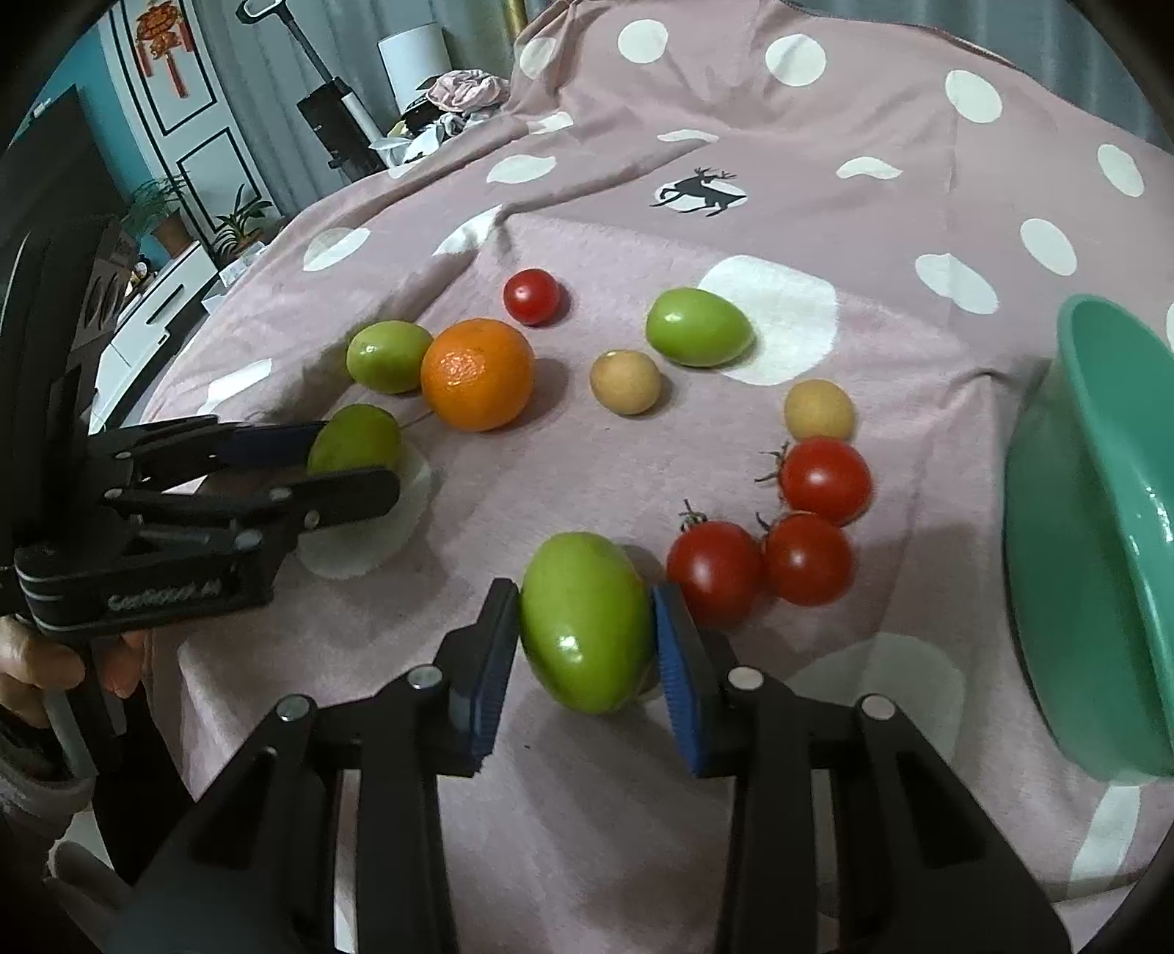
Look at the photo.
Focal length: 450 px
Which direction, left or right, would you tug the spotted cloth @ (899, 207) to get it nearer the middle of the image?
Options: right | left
left
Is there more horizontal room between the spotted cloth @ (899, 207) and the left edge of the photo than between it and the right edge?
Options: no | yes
yes
